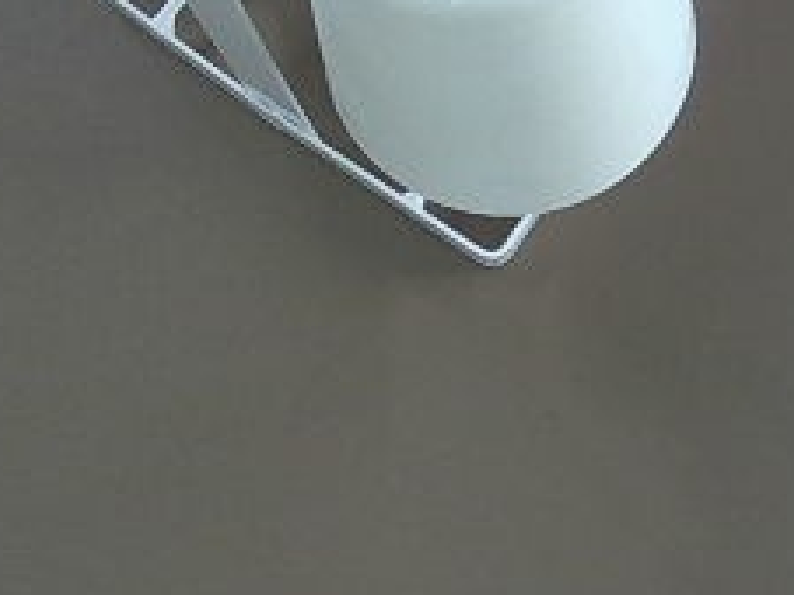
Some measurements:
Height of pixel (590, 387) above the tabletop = 0.000 meters.
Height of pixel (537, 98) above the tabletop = 0.130 meters.
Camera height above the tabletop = 0.402 meters.
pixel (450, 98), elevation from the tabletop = 0.131 meters.
